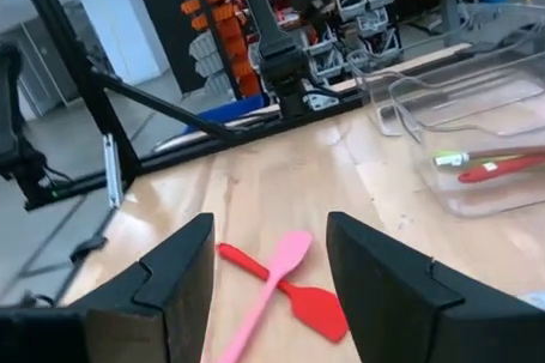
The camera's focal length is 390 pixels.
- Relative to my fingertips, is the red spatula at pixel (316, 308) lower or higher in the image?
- Lower.
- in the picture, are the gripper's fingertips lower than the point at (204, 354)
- No.
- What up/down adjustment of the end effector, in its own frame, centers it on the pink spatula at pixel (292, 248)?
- Down: 17.9 centimetres.
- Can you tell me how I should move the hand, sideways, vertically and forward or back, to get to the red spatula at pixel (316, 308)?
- Right: 6.6 centimetres / down: 19.0 centimetres / forward: 18.3 centimetres.
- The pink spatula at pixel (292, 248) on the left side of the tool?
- No.
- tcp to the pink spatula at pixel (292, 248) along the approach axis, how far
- 26.2 centimetres.
